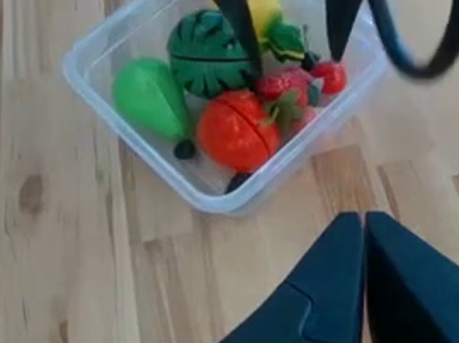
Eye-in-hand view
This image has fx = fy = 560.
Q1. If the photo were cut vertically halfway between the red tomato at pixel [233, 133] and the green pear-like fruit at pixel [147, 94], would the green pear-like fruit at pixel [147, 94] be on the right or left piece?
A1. left

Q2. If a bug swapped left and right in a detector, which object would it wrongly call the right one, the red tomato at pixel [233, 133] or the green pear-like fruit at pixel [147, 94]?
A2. the green pear-like fruit

